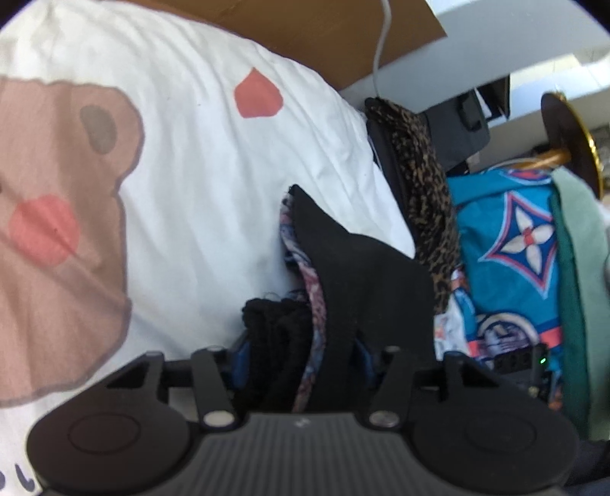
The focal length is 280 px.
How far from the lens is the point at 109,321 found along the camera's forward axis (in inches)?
4.08

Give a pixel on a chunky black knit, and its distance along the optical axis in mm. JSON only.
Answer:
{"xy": [267, 332], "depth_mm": 136}

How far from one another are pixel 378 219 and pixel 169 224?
0.27 m

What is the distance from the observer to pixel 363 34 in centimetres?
28.3

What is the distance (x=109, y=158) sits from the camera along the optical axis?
0.12 meters

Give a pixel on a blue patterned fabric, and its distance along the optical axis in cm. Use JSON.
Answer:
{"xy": [507, 229], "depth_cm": 48.6}

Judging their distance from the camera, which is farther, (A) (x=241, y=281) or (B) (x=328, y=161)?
(B) (x=328, y=161)

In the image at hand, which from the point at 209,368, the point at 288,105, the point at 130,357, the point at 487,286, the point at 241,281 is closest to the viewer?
the point at 209,368

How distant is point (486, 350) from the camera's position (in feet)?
1.91

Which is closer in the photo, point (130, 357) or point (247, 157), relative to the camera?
point (130, 357)

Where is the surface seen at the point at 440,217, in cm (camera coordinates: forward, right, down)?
(34.4, 18.4, -7.5)

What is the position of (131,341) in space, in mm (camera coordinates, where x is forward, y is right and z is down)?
(109, -77, 30)

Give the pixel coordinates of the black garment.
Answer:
[366,279]

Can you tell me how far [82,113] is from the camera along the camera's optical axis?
0.10m

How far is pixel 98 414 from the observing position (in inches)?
2.07

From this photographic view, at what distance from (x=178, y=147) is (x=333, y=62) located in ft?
1.06

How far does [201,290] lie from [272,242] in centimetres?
6.8

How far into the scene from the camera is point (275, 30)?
10.68 inches

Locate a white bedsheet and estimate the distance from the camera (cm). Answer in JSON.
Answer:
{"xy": [198, 153], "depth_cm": 16.7}

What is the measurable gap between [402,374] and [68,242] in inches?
5.66

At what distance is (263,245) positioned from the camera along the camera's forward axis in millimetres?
188
